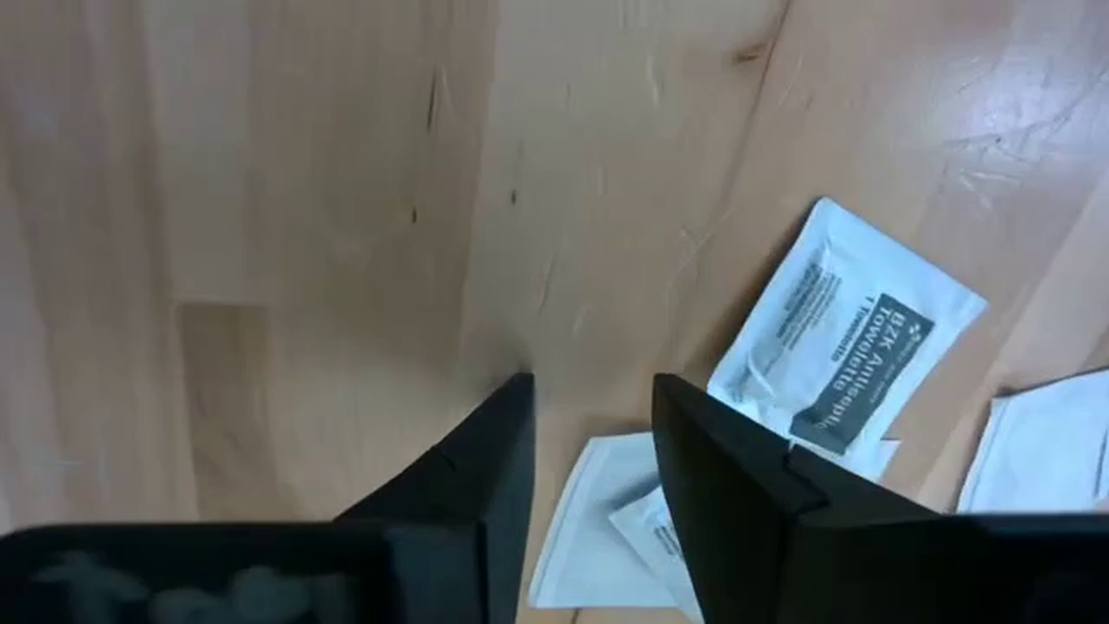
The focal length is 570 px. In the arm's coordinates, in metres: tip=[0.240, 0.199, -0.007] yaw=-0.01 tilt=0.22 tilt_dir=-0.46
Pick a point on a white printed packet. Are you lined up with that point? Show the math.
White printed packet: pixel (860, 318)
Spot straight below the gripper: (603, 398)
Offset right in the picture ≈ 0.056 m
Offset up in the picture ≈ 0.011 m
Picture right, in the arm's axes = (cos(yaw), sin(yaw)) = (cos(-0.01), sin(-0.01)) = (1.000, -0.010)
Picture up, in the arm's axes = (-sin(yaw), cos(yaw)) = (0.010, 1.000)
Move = offset right × picture right + offset up × picture up = 0.056 × (1.000, -0.010) + 0.011 × (0.010, 1.000) = (0.056, 0.010) m
New position = tip + move = (0.240, 0.199) + (0.056, 0.010) = (0.296, 0.209) m
Length of the move = √(0.056² + 0.010²) = 0.057 m
Lined up (within 0.02 m)? 0.057 ≥ 0.02, so no
